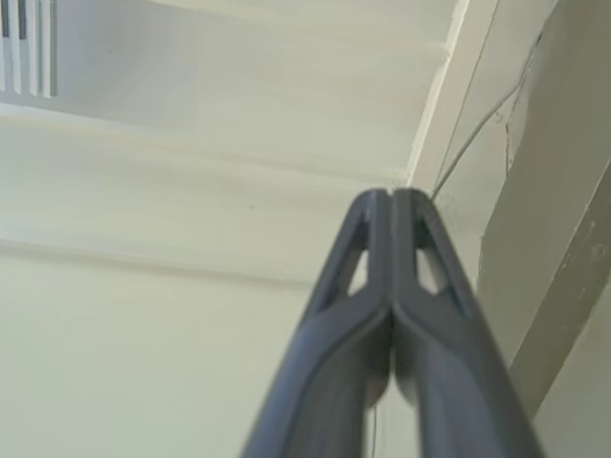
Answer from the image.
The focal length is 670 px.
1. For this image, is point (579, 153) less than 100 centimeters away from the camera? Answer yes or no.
yes
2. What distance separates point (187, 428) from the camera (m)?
Maybe 0.982 meters.
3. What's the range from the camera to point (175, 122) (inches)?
That's 41.4 inches.
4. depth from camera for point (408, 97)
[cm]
About 103.9 centimeters from the camera.
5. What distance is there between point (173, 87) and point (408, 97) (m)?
I'd say 0.372 meters.
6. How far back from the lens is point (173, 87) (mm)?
Maybe 1033 millimeters.
